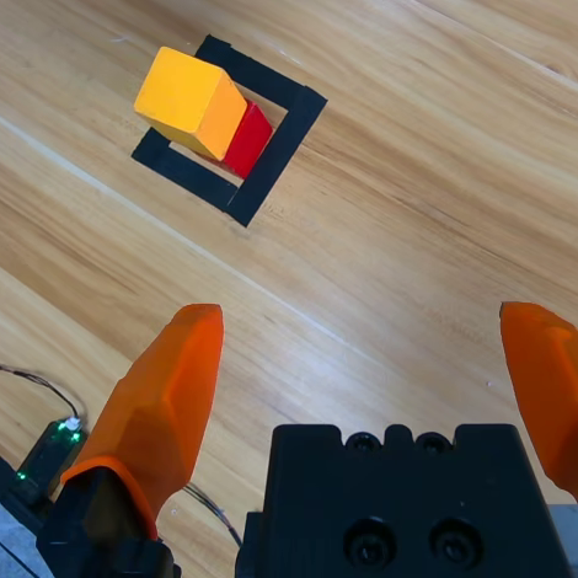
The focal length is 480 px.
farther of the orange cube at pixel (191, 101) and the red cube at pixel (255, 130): The red cube.
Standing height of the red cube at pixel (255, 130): 40 mm.
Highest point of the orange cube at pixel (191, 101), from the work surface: 81 mm.
